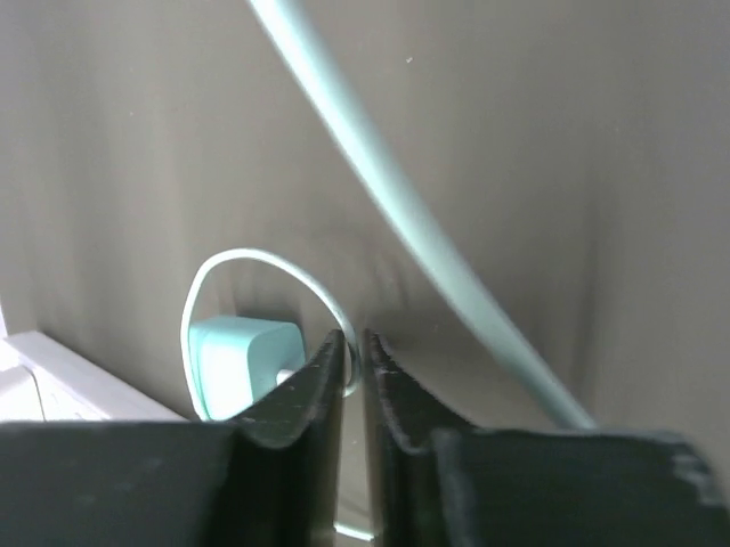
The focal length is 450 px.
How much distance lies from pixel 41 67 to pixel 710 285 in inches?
14.01

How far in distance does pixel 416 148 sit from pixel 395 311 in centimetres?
5.1

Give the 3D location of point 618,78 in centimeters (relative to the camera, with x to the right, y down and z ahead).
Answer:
(5.6, -4.4, 9.7)

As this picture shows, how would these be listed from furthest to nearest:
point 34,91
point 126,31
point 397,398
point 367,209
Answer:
point 34,91 → point 126,31 → point 367,209 → point 397,398

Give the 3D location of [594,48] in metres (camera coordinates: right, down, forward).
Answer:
(0.051, -0.051, 0.099)

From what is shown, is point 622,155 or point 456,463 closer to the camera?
point 456,463

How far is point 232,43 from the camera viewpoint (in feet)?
0.553

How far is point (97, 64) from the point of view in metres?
0.233

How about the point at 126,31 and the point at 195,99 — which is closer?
the point at 195,99

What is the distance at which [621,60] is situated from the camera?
96 millimetres

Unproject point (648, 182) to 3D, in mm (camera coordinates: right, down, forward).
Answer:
(63, -21, 97)

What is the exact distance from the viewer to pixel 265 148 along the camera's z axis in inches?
6.62

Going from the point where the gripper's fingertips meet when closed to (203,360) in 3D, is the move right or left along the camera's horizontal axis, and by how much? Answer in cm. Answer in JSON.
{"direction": "left", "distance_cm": 5.7}

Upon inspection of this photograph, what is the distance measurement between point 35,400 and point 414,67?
33.3cm

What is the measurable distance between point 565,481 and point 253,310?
0.171 metres

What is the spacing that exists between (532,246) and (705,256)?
36 millimetres

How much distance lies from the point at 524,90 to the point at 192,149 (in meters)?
0.145

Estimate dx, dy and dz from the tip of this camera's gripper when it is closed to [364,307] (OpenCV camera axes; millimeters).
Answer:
(4, -10, 4)

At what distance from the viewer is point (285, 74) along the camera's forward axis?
15.5 centimetres

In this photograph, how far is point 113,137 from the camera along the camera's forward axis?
237 millimetres

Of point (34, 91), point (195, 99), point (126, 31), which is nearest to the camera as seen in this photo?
point (195, 99)

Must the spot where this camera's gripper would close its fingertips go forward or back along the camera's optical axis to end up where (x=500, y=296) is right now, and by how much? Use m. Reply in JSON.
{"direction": "back", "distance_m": 0.026}

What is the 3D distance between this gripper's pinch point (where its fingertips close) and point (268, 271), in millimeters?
52

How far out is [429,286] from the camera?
136mm

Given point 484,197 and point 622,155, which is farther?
point 484,197

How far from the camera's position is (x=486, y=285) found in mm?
125

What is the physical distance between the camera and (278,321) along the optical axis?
0.597 ft
